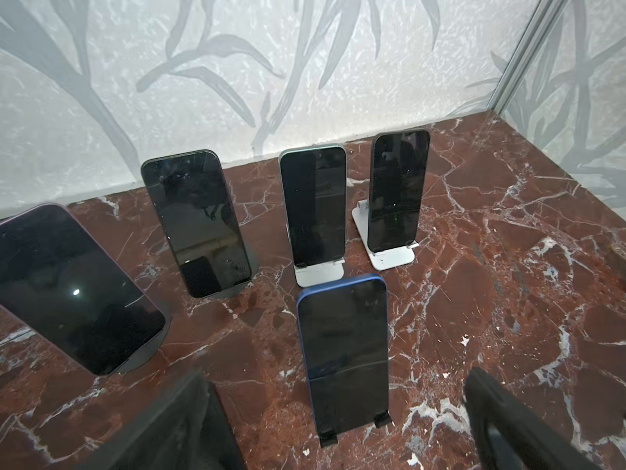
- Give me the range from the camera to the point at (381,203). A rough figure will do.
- Maybe 319mm.
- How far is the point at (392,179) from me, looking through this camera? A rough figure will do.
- Roughly 306mm from the viewpoint.
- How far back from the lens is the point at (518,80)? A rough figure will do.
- Depth: 580mm.
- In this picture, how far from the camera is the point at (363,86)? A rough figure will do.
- Around 505mm.
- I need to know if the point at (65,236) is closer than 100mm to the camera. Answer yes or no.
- No
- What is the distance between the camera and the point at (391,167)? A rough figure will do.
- I'd estimate 298mm.
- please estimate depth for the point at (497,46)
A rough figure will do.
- The depth is 536mm.
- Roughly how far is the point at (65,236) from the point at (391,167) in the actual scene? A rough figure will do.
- Just about 313mm.
